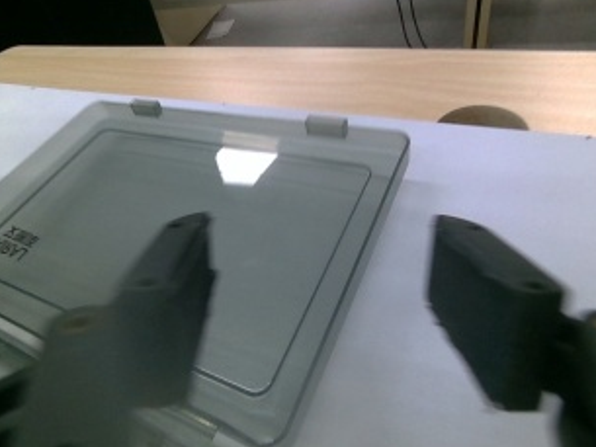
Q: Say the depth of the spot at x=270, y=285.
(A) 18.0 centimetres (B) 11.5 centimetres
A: A
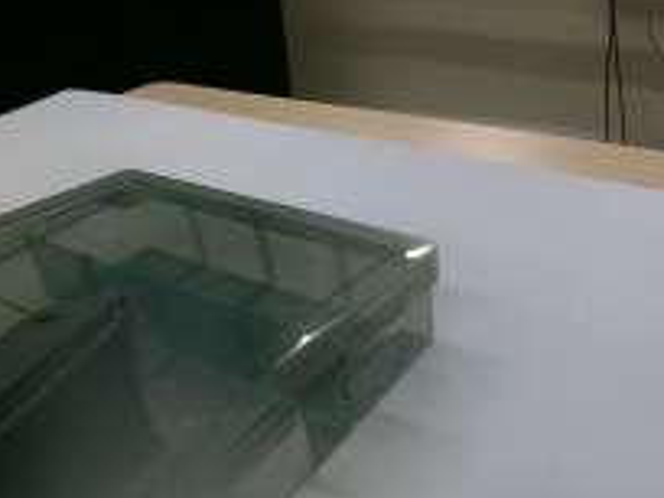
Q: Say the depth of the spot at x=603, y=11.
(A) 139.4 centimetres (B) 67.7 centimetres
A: A
